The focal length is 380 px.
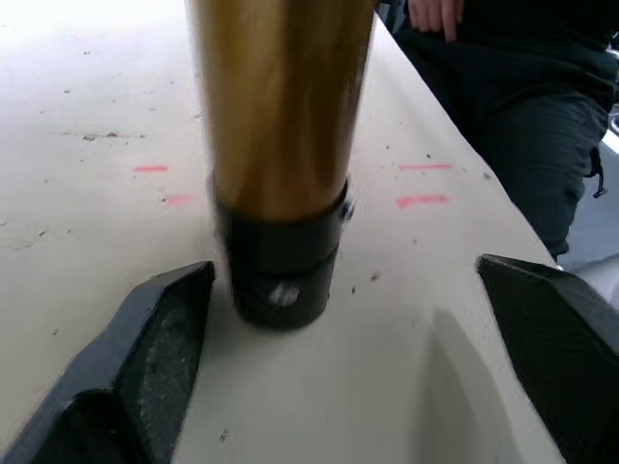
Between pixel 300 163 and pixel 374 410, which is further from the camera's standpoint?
pixel 374 410

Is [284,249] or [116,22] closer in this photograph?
[284,249]

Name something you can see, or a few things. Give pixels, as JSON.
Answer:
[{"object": "person", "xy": [522, 88]}]

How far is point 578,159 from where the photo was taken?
17.93 inches

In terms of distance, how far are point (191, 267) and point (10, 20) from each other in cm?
22.1

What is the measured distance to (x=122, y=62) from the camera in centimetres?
18.9

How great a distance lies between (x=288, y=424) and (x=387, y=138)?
0.414 feet

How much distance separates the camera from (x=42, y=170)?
5.17 inches

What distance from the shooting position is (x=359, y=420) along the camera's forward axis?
86 millimetres

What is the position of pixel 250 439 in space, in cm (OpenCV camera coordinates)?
(-1.3, 4.5, 8.1)

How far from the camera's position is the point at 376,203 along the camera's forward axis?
139 mm

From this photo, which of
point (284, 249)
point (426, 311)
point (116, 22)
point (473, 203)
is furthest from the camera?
point (116, 22)

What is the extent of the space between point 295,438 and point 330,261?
4.0cm

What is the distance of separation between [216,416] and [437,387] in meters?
0.054

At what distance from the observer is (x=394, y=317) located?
0.347ft

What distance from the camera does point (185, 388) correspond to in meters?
0.080

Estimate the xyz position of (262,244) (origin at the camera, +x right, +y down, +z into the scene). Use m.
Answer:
(-0.009, 0.003, 0.075)

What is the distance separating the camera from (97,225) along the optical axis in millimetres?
117
